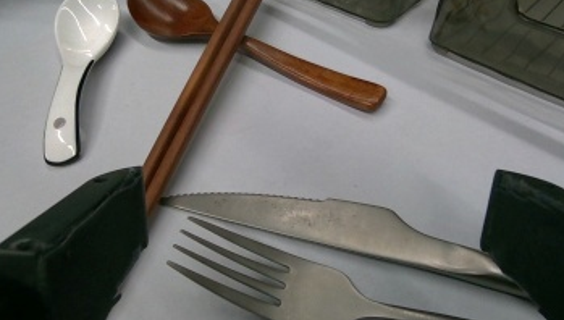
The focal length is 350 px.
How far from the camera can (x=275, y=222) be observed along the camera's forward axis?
138 millimetres

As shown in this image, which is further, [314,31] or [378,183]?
[314,31]

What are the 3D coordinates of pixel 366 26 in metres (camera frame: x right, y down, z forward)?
(0.051, -0.081, 0.211)

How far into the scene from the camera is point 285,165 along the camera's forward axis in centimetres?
15.5

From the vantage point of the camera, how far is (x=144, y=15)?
22.0 centimetres

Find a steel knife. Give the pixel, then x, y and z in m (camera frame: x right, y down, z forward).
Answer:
[324,220], at (0.016, 0.023, 0.137)

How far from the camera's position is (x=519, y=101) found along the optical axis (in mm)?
165

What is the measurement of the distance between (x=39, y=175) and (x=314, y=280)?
0.14 metres

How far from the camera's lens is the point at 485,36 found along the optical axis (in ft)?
0.54

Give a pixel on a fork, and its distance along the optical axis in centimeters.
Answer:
(283,290), 12.2 centimeters

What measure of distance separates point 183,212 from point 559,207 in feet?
0.40

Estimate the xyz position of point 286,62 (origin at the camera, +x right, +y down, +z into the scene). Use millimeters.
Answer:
(3, -53, 188)

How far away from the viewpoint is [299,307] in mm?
118

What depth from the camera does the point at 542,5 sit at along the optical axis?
0.20 m

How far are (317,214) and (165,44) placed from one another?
154 mm

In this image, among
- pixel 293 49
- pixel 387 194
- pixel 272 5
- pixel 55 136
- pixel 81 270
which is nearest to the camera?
pixel 81 270

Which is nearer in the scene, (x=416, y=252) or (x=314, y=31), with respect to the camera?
(x=416, y=252)

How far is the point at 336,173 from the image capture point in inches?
5.89

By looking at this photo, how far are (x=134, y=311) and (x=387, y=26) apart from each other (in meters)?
0.20
